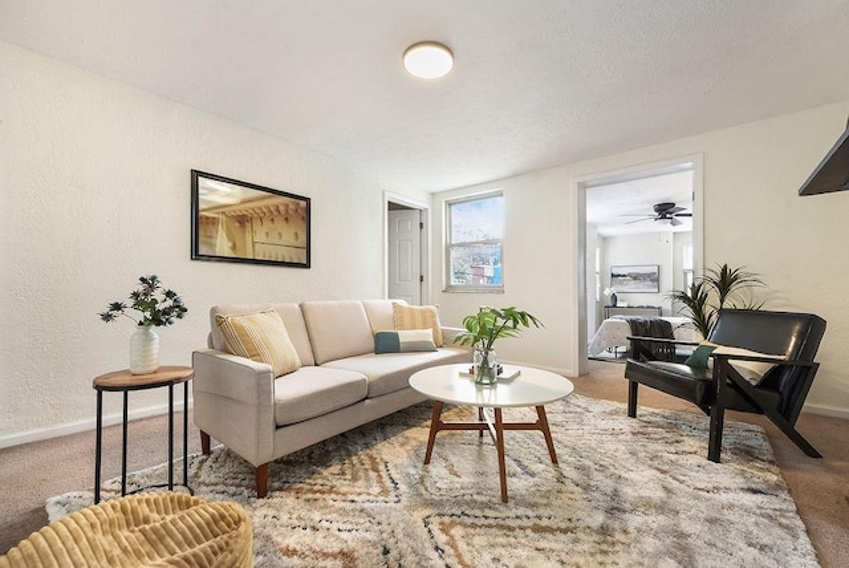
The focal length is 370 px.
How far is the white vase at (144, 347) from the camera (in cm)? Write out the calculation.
Opposite edges: (144, 325), (143, 374)
Actual size: about 21.9 cm
Size in pixels = sqrt((144 - 143)^2 + (374 - 325)^2) = 49 px
Distance from the camera = focal length * actual size / size in pixels = 370 * 21.9 / 49 = 165.4 cm
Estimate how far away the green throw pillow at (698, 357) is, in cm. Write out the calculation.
Opposite edges: (707, 341), (695, 368)
Actual size: about 21.1 cm
Size in pixels = sqrt((707 - 695)^2 + (368 - 341)^2) = 30 px
Distance from the camera = focal length * actual size / size in pixels = 370 * 21.1 / 30 = 260.2 cm
